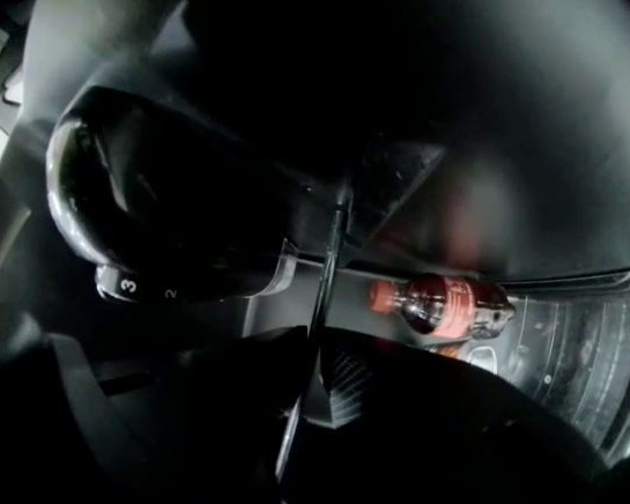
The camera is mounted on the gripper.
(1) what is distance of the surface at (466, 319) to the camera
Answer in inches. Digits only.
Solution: 4.9
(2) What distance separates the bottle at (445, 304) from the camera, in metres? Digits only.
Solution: 0.129
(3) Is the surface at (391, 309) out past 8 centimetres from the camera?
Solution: Yes.
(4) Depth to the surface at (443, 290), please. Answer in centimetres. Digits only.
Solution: 13.5
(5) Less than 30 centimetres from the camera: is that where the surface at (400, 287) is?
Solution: Yes.
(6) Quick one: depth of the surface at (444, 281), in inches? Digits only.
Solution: 5.5
